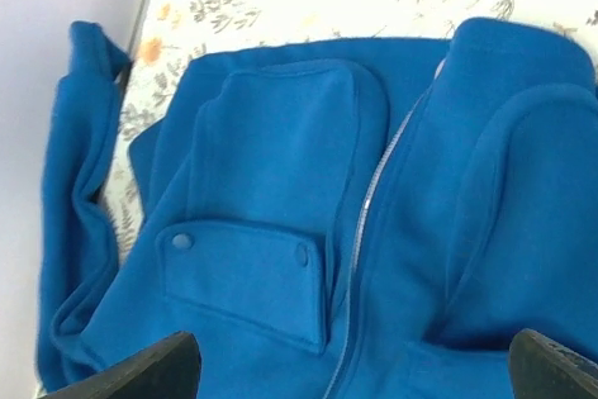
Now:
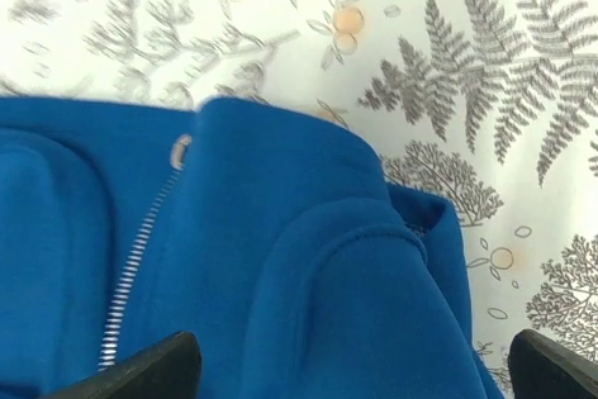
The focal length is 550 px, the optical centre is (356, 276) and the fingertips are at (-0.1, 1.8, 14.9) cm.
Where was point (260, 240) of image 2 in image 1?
[482, 120]
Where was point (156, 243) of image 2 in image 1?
[412, 128]
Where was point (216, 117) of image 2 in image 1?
[463, 32]
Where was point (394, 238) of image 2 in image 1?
[584, 115]
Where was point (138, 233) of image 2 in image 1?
[402, 123]
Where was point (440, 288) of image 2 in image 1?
out of view
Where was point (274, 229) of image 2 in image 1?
[494, 112]
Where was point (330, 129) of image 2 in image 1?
[553, 38]
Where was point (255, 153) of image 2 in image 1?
[486, 57]
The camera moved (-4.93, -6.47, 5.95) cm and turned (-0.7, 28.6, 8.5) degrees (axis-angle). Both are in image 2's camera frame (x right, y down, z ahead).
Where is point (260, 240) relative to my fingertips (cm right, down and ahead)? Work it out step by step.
In image 1: (482, 120)
Lens distortion: small
Corrected for the turn = (482, 120) rotated by (0.7, -28.6, -8.5) degrees = (176, 113)
Shift in y = 113 - 240 = -127 px
Pixels from centre = 113 - 276 = -163 px
Depth = (focal length * move down - pixels from centre * move ahead) / shift = (550 * (-6.47) - (-163) * 5.95) / (-127) = (-3558.5 - (-969.85)) / (-127) = -2588.65 / (-127) = 20.4 cm
Right of the camera = (x - centre x) * depth / focal length = (260 - 356) * 20.4 / 550 = -3.6 cm
Down from the camera = (y - centre y) * depth / focal length = (240 - 276) * 20.4 / 550 = -1.3 cm
From the fingertips = (right, down, depth) - fingertips = (-3.6, -1.3, 20.4) - (-0.1, 1.8, 14.9) = (-3.5, -3.1, 5.5) cm
Between the fingers? no
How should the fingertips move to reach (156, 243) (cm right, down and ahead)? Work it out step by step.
In image 1: (412, 128)
Lens distortion: small
Corrected for the turn = (412, 128) rotated by (0.7, -28.6, -8.5) degrees = (99, 122)
Shift in y = 122 - 243 = -121 px
Pixels from centre = 122 - 276 = -154 px
Depth = (focal length * move down - pixels from centre * move ahead) / shift = (550 * (-6.47) - (-154) * 5.95) / (-121) = (-3558.5 - (-916.3)) / (-121) = -2642.2 / (-121) = 21.8 cm
Right of the camera = (x - centre x) * depth / focal length = (156 - 356) * 21.8 / 550 = -7.9 cm
Down from the camera = (y - centre y) * depth / focal length = (243 - 276) * 21.8 / 550 = -1.3 cm
From the fingertips = (right, down, depth) - fingertips = (-7.9, -1.3, 21.8) - (-0.1, 1.8, 14.9) = (-7.8, -3.1, 6.9) cm
Between the fingers? no
